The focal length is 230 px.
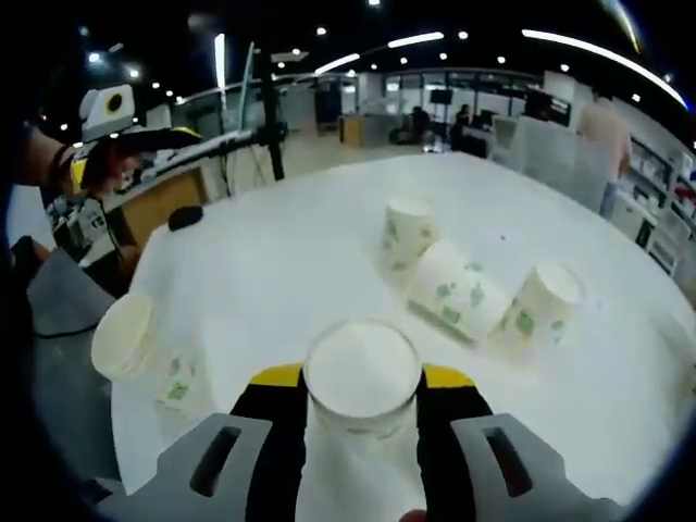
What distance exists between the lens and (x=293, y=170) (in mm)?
3438

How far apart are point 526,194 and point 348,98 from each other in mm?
5800

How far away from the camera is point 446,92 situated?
10.641 ft

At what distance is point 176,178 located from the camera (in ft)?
4.054

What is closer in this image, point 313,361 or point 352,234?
point 313,361

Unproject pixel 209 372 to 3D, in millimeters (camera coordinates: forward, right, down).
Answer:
(161, -138, 98)

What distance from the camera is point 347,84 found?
4.433 meters

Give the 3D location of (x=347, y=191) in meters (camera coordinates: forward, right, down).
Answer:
(0.473, -0.027, -0.155)

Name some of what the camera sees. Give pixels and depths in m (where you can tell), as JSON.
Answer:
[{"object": "upturned paper cup", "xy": [361, 382], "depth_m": 0.087}, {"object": "chair", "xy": [56, 358]}]

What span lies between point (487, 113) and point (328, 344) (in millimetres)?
4994

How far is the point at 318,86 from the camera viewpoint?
4.371m

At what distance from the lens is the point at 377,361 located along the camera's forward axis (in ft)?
0.313

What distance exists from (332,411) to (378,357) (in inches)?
1.27

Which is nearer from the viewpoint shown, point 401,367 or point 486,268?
point 401,367

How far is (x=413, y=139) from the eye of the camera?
176.07 inches

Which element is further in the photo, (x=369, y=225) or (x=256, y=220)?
(x=256, y=220)

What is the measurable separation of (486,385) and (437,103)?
4845mm

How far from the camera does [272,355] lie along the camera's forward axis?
0.182 metres
